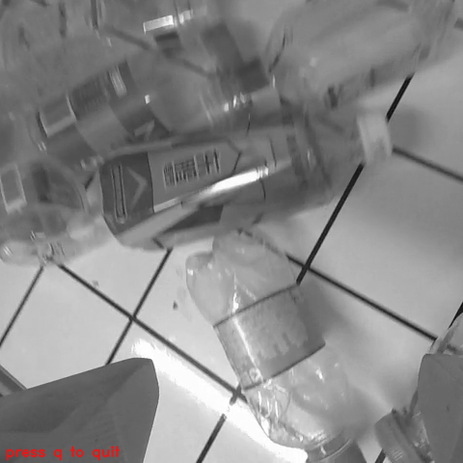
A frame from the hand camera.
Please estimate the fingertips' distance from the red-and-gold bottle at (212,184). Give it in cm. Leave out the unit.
14.8

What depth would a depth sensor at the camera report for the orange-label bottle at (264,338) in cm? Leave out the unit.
20.6

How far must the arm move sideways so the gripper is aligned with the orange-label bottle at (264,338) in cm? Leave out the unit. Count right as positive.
-1.0

